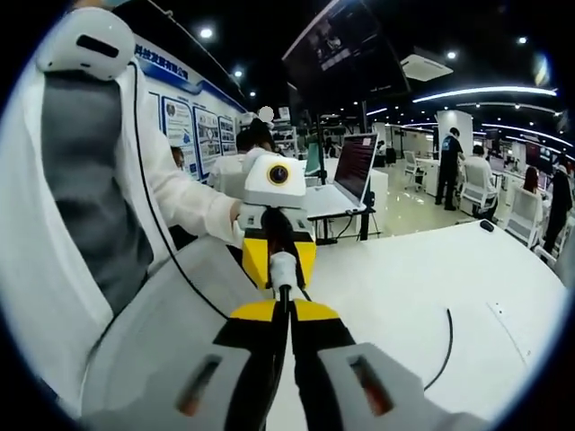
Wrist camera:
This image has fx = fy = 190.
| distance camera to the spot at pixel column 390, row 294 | 40.1cm. |
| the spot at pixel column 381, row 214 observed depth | 204.3cm. |
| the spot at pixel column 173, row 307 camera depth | 21.5cm. |
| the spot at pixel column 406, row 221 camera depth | 248.1cm. |
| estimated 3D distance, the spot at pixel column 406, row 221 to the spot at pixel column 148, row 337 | 306.5cm. |
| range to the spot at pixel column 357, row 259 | 57.1cm. |
